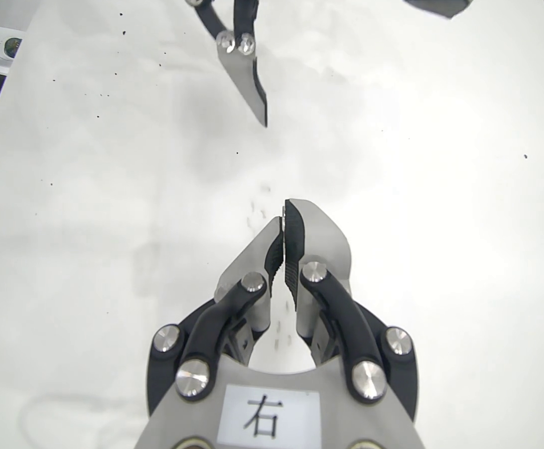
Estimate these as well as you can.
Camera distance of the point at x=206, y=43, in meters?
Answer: That's 0.199 m.
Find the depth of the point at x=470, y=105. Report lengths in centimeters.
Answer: That's 23.1 cm.
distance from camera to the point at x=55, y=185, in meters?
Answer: 0.172 m or so.
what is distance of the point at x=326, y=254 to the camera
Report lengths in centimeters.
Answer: I'd say 8.6 cm.
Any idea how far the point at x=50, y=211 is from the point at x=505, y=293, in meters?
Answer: About 0.390 m apart.
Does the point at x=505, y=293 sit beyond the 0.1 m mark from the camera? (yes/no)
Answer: Yes.
